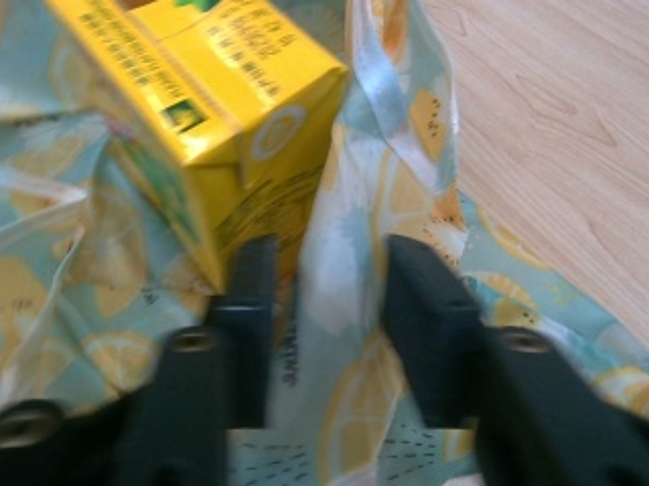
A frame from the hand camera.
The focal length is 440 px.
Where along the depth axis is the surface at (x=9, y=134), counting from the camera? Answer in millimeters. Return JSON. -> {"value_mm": 187}
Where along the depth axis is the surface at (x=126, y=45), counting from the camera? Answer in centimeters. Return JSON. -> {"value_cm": 8.8}
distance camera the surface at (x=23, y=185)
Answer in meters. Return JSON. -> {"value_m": 0.177}
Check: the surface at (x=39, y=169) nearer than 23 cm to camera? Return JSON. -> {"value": true}
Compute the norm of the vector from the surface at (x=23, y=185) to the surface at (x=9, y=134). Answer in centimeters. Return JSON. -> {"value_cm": 2.9}
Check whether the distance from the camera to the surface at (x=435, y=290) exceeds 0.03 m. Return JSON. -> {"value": true}
